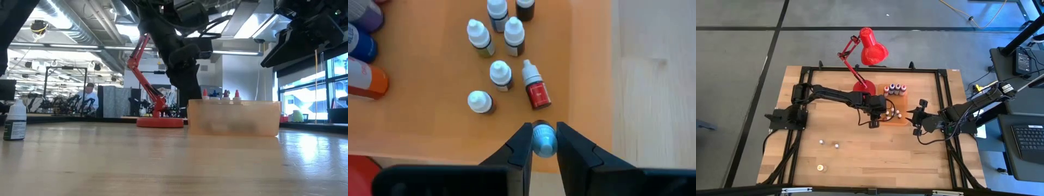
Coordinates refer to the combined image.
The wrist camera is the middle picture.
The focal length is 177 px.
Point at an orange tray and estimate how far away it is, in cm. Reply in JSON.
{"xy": [429, 114], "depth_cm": 16.7}
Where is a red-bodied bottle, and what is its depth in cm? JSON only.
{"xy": [534, 86], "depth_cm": 15.5}
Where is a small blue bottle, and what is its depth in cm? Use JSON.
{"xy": [543, 140], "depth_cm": 8.9}
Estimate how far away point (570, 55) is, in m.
0.18
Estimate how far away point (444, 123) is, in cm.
16.5
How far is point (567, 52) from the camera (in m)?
0.18
